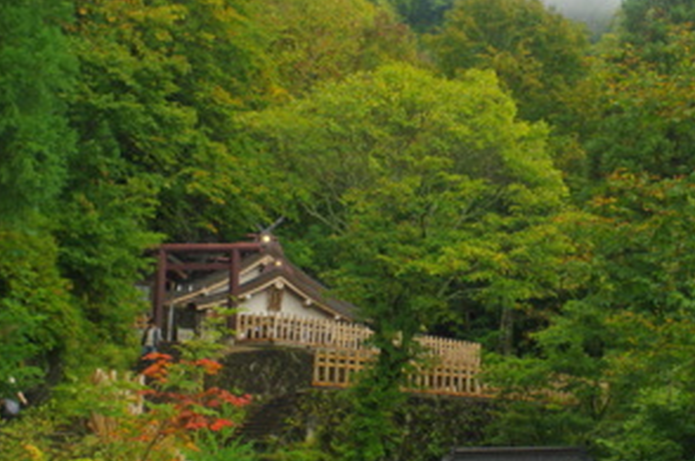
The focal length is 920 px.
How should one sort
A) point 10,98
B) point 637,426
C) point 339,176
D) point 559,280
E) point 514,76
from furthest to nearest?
point 514,76 → point 339,176 → point 559,280 → point 637,426 → point 10,98

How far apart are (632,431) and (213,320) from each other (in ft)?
20.7

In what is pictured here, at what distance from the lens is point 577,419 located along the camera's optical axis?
763 inches

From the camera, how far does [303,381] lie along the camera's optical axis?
23.6m

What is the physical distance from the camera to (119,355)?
14525 mm

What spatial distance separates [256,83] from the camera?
90.7ft

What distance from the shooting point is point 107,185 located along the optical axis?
1531 centimetres

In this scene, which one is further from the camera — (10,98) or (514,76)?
(514,76)

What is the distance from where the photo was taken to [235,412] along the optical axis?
1058 cm

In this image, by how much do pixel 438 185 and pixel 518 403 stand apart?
5554 mm

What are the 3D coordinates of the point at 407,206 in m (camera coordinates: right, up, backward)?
(1.38, 0.55, -21.01)

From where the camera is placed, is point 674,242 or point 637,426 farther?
point 637,426

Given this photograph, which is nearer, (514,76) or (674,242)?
(674,242)

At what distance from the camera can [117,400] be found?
7.70 meters

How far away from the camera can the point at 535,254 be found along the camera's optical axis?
2078cm

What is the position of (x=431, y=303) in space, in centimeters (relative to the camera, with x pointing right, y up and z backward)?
(183, -156, -2003)

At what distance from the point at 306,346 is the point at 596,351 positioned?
303 inches

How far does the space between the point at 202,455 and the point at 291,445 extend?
34.1ft

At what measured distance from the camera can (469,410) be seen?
23109 millimetres

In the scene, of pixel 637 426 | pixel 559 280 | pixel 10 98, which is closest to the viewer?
pixel 10 98

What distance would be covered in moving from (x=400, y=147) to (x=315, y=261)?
1286 cm

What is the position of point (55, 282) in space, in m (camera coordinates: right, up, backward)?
(-3.52, -0.61, -11.80)

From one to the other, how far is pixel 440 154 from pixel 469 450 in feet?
24.1
